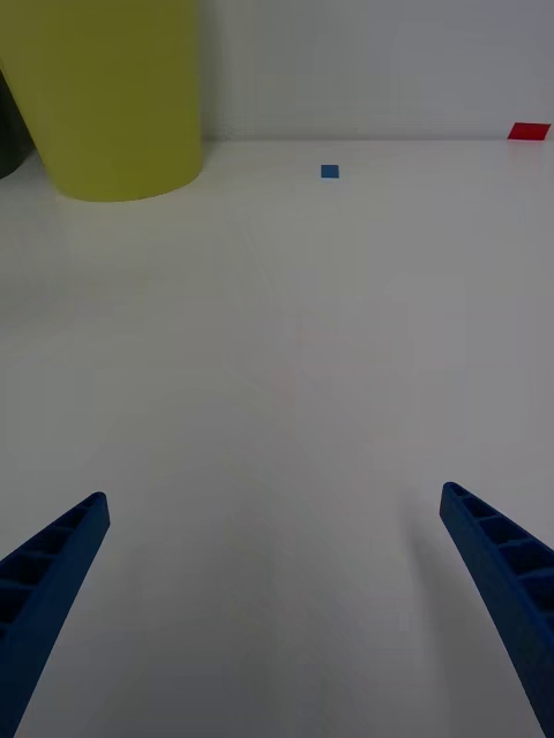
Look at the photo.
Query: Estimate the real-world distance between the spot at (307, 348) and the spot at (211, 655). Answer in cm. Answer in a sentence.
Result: As the crow flies, the spot at (307, 348) to the spot at (211, 655) is 17.3 cm.
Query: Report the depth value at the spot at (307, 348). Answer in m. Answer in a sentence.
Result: Looking through the camera, the spot at (307, 348) is about 0.282 m away.
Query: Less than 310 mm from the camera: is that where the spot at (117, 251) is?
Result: Nope
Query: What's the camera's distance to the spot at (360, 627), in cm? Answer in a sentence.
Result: Measured from the camera, the spot at (360, 627) is 16.5 cm away.
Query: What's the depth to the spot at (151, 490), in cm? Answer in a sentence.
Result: The spot at (151, 490) sits 21.4 cm from the camera.
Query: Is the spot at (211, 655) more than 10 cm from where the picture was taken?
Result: Yep
